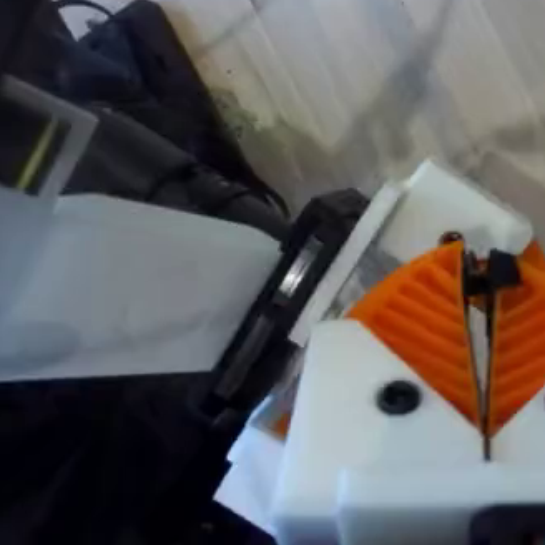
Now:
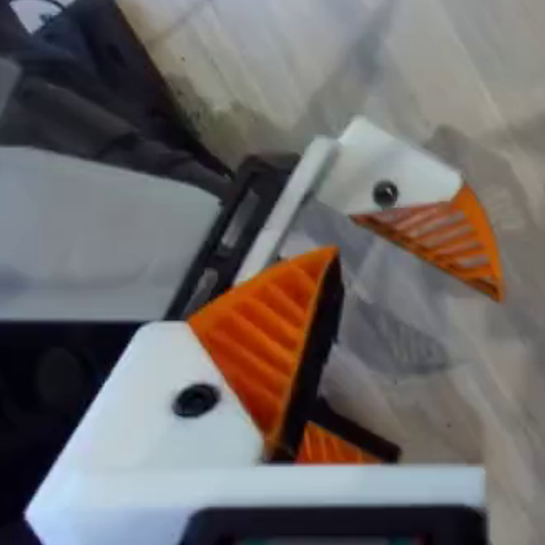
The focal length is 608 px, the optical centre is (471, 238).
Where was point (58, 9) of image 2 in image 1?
[106, 16]
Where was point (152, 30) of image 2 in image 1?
[198, 41]
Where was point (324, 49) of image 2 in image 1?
[373, 69]
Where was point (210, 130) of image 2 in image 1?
[252, 145]
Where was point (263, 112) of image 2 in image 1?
[306, 129]
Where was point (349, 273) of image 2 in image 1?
hidden
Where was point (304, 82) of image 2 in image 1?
[350, 101]
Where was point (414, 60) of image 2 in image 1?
[464, 85]
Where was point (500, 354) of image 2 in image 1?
hidden
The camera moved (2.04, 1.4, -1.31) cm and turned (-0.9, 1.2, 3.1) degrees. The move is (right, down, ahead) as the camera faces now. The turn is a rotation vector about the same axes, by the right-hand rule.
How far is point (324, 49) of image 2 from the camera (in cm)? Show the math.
In image 1: (373, 69)
Lens distortion: small
Without the rotation = (373, 69) rotated by (0.9, -1.2, -3.1) degrees = (350, 64)
Disparity in x = 350 - 324 = 26 px
Pixels from centre = 350 - 471 = -121 px
Depth = (focal length * move right - pixels from centre * move ahead) / disparity = (608 * 2.04 - (-121) * (-1.31)) / 26 = (1240.32 - 158.51) / 26 = 1081.81 / 26 = 41.6 cm
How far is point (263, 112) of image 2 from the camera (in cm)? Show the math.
In image 1: (306, 129)
Lens distortion: small
Without the rotation = (306, 129) rotated by (0.9, -1.2, -3.1) degrees = (286, 128)
Disparity in x = 286 - 263 = 23 px
Pixels from centre = 286 - 471 = -185 px
Depth = (focal length * move right - pixels from centre * move ahead) / disparity = (608 * 2.04 - (-185) * (-1.31)) / 23 = (1240.32 - 242.35) / 23 = 997.97 / 23 = 43.4 cm
